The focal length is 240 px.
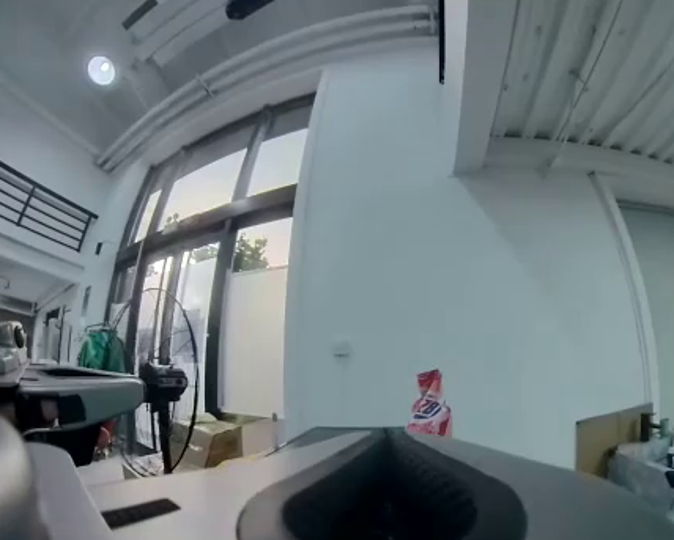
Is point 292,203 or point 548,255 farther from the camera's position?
point 292,203

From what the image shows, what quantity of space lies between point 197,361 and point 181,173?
290.8cm

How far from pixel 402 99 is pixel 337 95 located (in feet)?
2.361

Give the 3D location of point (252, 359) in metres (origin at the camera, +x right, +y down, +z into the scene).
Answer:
(-0.726, 0.724, 1.899)

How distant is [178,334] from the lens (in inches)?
90.52

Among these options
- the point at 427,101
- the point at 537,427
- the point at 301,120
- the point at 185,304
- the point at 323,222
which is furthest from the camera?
the point at 301,120

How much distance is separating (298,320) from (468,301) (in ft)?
3.450

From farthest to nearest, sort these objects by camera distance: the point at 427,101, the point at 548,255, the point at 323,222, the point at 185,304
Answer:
the point at 185,304 → the point at 427,101 → the point at 323,222 → the point at 548,255

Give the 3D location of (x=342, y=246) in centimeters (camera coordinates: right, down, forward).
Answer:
(3.4, -15.8, 160.5)

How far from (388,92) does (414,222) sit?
1.615m

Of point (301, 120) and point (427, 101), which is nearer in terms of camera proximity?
point (427, 101)

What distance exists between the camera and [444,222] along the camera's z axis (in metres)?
1.433

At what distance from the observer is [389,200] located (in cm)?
162.2

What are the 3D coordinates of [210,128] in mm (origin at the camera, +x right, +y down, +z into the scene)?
(-2071, -2280, 3553)

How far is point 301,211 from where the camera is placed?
1.834 metres

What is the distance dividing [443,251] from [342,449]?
1.453 m

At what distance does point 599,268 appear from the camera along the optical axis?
38.56 inches

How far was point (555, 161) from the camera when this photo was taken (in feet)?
4.057

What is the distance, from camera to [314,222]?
5.755 feet

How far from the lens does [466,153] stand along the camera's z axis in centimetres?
137.8

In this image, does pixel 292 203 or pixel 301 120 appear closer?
pixel 292 203

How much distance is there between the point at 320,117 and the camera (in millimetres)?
2263

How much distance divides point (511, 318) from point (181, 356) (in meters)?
2.873
